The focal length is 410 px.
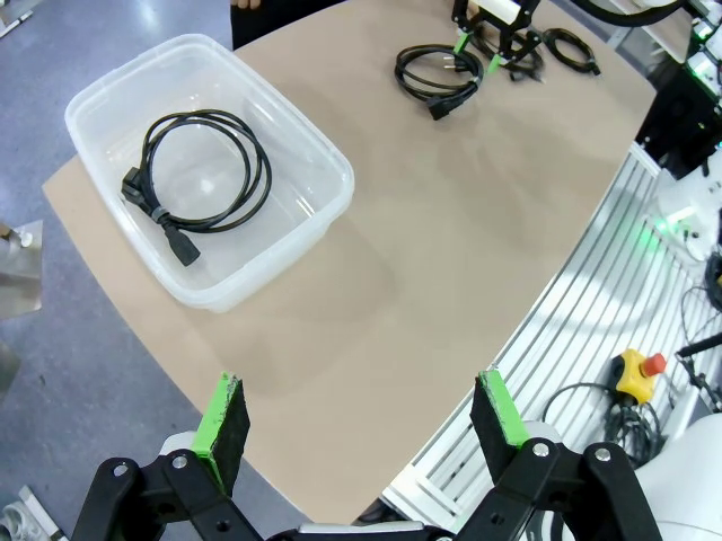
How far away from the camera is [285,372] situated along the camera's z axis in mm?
425

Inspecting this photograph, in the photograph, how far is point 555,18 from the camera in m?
0.796

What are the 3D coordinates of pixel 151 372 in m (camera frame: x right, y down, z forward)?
(-0.686, 0.309, 1.218)

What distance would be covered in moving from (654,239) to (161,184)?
99.6 centimetres

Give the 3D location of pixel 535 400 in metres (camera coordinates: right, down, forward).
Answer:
(0.289, 0.199, 0.611)

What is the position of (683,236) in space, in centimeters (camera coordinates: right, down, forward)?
(77.9, -10.4, 76.3)

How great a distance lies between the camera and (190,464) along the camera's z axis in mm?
89

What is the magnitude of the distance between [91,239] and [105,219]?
0.103ft

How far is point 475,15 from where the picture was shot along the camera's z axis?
482 mm

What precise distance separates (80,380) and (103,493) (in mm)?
1440

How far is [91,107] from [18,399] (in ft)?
4.326

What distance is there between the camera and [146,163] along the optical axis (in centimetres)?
41.8

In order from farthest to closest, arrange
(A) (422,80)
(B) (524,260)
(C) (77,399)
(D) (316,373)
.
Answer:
(C) (77,399), (A) (422,80), (B) (524,260), (D) (316,373)

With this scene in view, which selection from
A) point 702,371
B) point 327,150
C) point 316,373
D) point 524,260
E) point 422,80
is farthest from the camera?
point 702,371

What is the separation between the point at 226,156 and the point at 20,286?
1.361 meters

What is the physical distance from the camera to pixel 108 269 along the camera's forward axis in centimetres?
42.8

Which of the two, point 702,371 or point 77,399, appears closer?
point 702,371

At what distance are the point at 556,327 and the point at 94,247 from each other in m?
0.722

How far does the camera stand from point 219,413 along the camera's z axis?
11.6 centimetres

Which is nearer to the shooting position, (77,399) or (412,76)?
(412,76)

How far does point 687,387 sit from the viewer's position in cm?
65.2

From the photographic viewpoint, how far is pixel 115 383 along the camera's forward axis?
1.181m

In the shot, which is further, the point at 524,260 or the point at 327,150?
the point at 524,260
